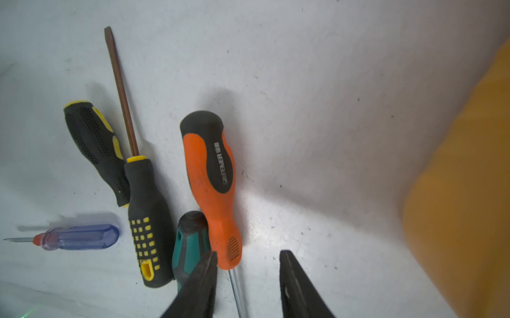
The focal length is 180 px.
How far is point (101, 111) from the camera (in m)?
0.153
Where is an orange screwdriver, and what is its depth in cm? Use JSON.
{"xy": [208, 153], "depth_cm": 10.2}
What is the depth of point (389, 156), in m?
0.103
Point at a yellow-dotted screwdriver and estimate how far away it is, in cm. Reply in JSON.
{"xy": [153, 229], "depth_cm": 12.9}
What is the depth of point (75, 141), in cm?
13.3
